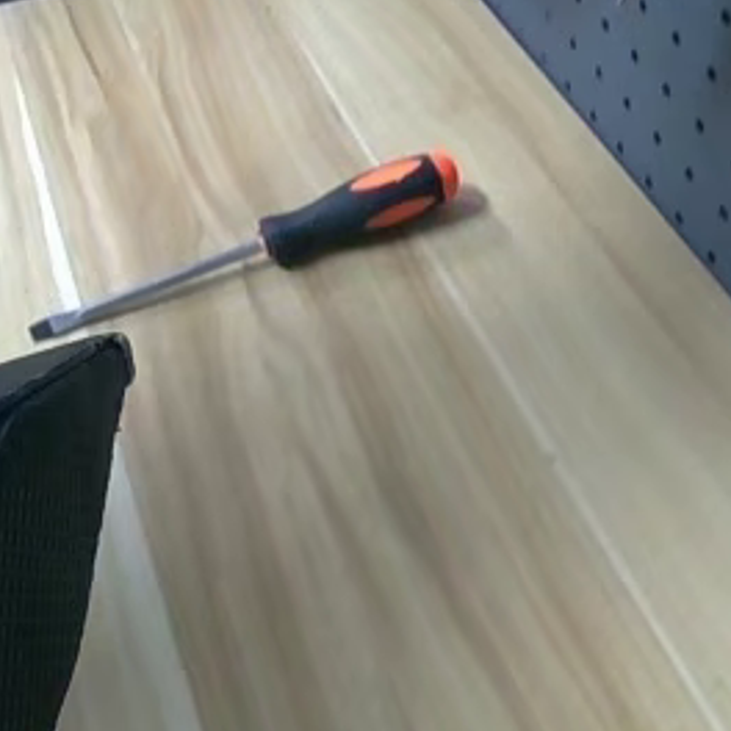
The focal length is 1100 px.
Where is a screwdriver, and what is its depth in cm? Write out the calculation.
Location: (389, 195)
Edge pixels: (39, 340), (456, 168)
Apparent size = sqrt((456 - 39)**2 + (340 - 168)**2) = 451 px
Physical size ~ 18.1 cm
Distance from the camera = focal length * physical size / apparent size = 1100 * 18.1 / 451 = 44.1 cm
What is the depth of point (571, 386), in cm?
40.1
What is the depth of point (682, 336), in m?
0.41
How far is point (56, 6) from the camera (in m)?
0.60
